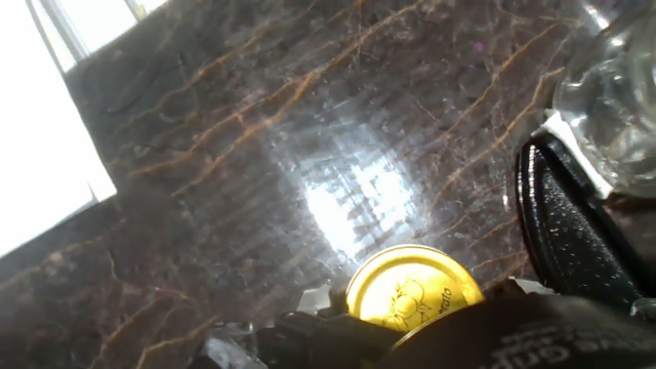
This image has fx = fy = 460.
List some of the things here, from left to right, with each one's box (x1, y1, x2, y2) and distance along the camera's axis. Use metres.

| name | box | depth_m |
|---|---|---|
| black plastic part | [517, 134, 656, 313] | 0.224 |
| clear glass jar | [554, 5, 656, 197] | 0.195 |

